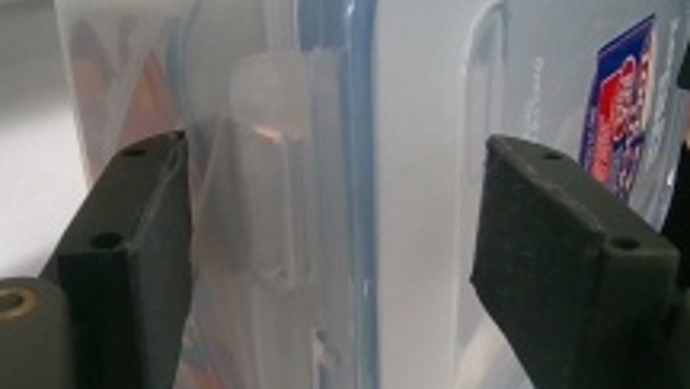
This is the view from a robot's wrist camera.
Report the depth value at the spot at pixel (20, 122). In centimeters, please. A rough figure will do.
24 centimeters
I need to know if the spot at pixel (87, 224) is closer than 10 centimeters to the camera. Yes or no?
yes
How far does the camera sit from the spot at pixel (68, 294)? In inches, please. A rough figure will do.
3 inches
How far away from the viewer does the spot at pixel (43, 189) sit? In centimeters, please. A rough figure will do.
24 centimeters
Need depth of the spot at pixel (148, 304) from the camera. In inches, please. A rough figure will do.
3 inches
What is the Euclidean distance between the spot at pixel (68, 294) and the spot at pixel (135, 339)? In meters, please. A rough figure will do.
0.01 meters
